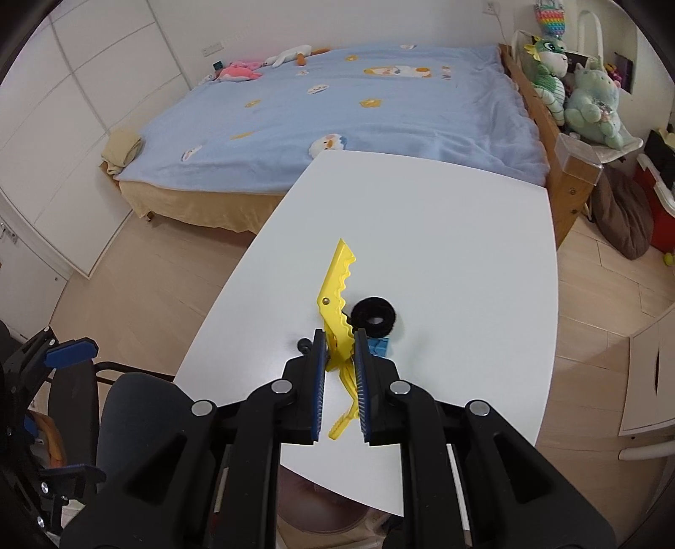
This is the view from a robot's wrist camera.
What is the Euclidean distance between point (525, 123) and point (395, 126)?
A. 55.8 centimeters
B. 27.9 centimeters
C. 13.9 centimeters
B.
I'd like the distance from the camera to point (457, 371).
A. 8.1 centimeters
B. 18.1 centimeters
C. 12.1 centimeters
B.
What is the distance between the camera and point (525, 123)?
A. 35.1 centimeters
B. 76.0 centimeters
A.
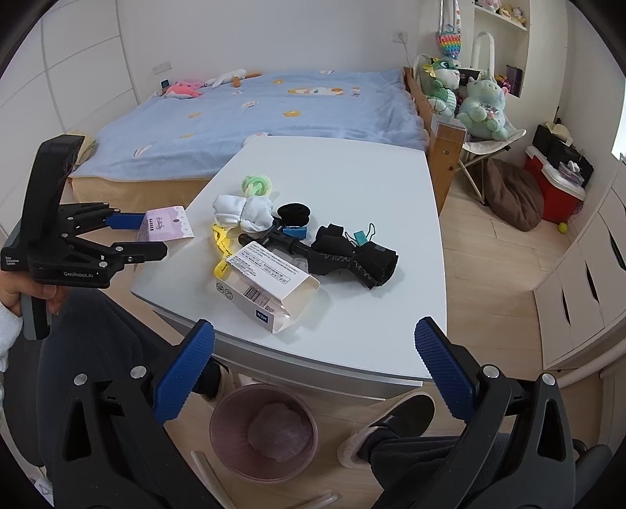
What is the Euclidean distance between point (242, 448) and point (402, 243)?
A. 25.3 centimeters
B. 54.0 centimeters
B.
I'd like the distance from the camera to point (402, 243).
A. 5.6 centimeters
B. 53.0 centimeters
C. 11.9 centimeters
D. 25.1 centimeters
D.
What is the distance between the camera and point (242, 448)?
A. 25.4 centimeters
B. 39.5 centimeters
B.
